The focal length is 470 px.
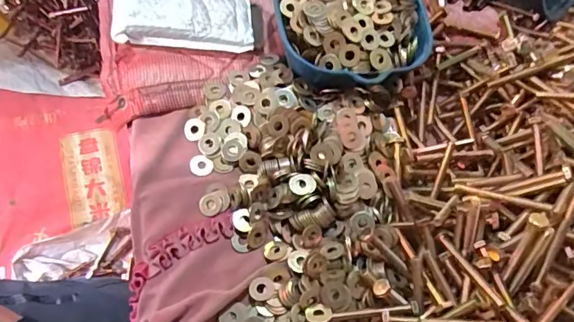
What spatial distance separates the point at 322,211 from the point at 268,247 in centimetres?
6.9

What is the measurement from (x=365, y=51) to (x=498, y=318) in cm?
31.0

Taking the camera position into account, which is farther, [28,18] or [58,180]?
[28,18]

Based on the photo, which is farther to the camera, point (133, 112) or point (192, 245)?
point (133, 112)

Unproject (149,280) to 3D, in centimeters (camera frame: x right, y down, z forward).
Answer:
(-13.6, 11.8, 44.7)

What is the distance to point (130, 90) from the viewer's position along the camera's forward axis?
52.4 cm

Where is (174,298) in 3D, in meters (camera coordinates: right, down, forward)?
(-0.111, 0.136, 0.447)

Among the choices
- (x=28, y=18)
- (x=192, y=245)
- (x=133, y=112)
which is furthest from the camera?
(x=28, y=18)

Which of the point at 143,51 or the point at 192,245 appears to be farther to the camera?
the point at 143,51

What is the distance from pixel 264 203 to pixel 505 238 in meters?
0.240

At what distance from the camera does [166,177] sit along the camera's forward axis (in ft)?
1.654

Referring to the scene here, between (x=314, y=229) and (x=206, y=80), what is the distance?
0.218 meters

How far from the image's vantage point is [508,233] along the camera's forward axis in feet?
1.493

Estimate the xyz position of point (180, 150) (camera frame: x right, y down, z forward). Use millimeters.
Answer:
(-120, -12, 520)

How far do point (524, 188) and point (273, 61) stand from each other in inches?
12.37

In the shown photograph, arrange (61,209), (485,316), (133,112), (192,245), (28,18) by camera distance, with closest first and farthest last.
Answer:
1. (485,316)
2. (192,245)
3. (133,112)
4. (61,209)
5. (28,18)

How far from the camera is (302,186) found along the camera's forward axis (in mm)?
493

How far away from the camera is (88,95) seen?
1025 mm

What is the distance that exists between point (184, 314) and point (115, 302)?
8.8 centimetres

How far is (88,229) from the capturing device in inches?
35.23

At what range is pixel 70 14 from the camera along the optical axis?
1.024 metres

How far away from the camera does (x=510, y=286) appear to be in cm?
44.0

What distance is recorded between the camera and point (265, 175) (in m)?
0.497
